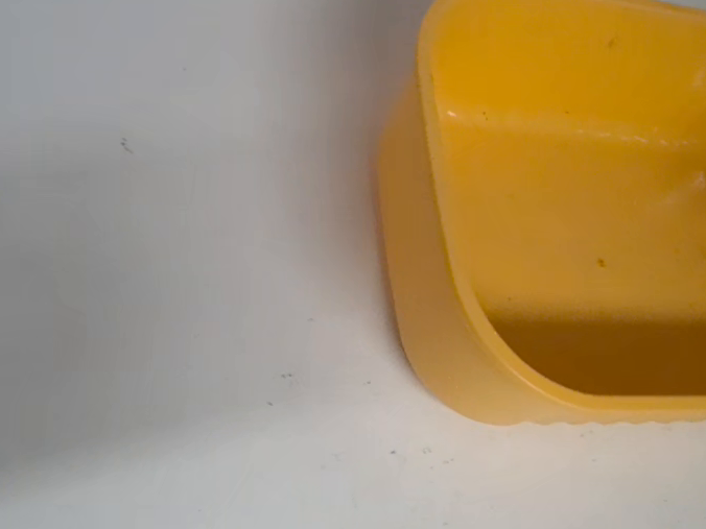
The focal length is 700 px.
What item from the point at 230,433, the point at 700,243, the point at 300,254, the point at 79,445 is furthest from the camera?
the point at 700,243

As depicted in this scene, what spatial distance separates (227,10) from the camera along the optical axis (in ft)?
1.08

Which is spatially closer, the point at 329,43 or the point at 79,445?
the point at 79,445

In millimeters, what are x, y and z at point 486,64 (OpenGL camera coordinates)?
(55, 79, -332)

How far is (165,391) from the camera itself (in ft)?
0.80

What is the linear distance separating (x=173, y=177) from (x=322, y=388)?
0.323 ft

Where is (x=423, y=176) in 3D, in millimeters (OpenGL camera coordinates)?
(22, 27, -255)

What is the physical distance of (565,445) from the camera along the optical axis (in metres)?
0.30

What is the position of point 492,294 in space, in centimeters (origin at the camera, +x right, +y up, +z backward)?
(5.8, -1.4, -31.5)

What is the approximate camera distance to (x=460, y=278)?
0.24m

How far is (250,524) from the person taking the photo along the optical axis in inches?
9.27

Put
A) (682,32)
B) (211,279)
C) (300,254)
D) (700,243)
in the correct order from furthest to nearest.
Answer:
(700,243)
(682,32)
(300,254)
(211,279)

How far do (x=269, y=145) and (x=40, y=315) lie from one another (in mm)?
119

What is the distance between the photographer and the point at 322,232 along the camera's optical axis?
0.30 metres

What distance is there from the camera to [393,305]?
0.944 ft

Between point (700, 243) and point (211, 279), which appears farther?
point (700, 243)

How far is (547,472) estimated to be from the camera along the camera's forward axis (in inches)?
11.51

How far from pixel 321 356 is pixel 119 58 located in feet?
0.47

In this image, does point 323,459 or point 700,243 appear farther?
point 700,243

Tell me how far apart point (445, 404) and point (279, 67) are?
15.7cm

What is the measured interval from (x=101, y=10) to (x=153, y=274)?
0.12 meters

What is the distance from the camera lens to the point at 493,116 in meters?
0.35

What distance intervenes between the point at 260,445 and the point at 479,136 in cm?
17.9
